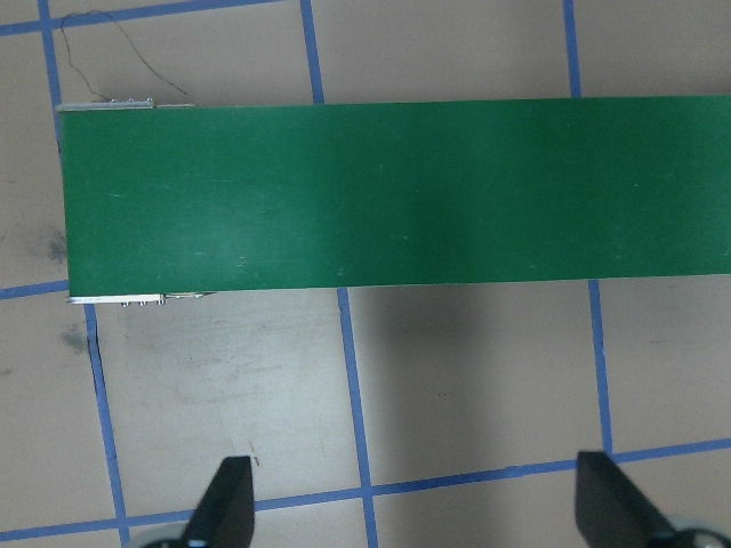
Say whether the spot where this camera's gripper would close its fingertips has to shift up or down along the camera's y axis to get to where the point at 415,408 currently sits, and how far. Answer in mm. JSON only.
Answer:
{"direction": "down", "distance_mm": 74}

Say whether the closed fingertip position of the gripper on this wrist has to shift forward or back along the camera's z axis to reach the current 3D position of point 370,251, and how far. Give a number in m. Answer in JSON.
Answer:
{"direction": "forward", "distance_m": 0.279}

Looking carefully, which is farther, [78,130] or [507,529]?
[507,529]

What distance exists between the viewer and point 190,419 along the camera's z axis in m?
0.515

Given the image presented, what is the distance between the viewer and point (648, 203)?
1.449 feet

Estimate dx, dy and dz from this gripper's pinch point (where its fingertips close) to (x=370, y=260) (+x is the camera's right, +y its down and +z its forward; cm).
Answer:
(-1.2, -6.9, 27.9)

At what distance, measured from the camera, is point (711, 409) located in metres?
0.523

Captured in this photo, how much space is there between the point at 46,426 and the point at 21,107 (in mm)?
306

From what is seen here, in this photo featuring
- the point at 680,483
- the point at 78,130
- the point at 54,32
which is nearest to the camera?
the point at 78,130

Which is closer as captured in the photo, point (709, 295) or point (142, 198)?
point (142, 198)

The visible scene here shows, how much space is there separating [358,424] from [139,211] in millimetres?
279

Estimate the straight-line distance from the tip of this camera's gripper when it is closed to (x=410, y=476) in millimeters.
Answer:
390

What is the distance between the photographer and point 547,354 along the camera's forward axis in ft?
1.695

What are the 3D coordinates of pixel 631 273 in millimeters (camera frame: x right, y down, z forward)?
(218, 0, 442)

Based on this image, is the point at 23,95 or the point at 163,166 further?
the point at 23,95

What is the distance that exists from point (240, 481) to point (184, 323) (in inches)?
15.91

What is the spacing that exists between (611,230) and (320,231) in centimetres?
24.3

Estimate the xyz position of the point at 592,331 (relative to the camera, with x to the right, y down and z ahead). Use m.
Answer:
(0.217, 0.057, 0.516)

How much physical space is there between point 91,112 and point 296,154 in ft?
0.546

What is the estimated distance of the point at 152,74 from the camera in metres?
0.495

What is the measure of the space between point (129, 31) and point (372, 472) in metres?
0.481

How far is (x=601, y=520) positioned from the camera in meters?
0.130

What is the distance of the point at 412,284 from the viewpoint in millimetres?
440

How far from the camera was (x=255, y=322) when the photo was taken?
510 millimetres

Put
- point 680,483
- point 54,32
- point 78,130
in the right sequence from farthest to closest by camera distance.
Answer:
point 680,483 > point 54,32 > point 78,130

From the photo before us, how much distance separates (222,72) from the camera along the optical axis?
49.6cm

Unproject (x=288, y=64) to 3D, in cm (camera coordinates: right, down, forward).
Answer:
(-7.7, -19.6, 49.6)
